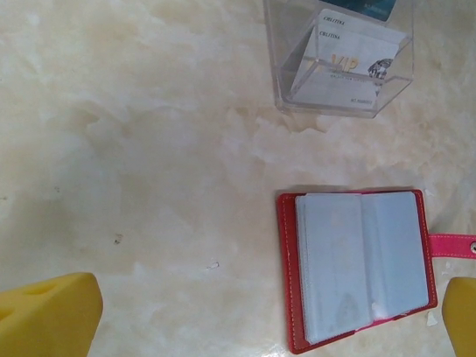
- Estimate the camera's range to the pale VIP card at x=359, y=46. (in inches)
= 10.0
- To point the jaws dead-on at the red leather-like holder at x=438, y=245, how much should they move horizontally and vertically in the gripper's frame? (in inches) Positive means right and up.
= (6.0, -5.1)
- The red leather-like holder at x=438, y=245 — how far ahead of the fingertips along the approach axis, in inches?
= 7.2
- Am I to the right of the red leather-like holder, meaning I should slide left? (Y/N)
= N.
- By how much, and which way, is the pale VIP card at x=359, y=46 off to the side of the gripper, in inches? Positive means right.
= 2.5
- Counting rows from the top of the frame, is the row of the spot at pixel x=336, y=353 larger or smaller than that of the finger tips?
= Larger.
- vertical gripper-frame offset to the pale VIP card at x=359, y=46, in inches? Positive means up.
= 1.6
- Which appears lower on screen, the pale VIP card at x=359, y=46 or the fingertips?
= The fingertips.
